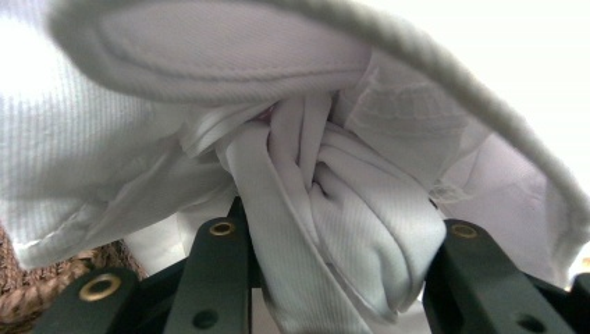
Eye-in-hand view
### The garment at [348, 230] is how far from the camera (millimetres)? Roughly is fine. Just the number.
69

### Is pixel [241, 174] nearer than 200 mm to the camera or not? Write 1 for yes and 0 for no.
1

### Tell me if pixel [404, 192] is nearer to the camera than 35 mm. Write 1 for yes and 0 for no.
0

### Taking 98 mm as the threshold, is pixel [298, 242] beyond it from the camera? Write 1 for yes and 0 for no.
0

### Give the 3D distance separating the garment at [348, 230] and pixel [480, 245]. Use millimetres. Roughly is fine. Just the number.
30

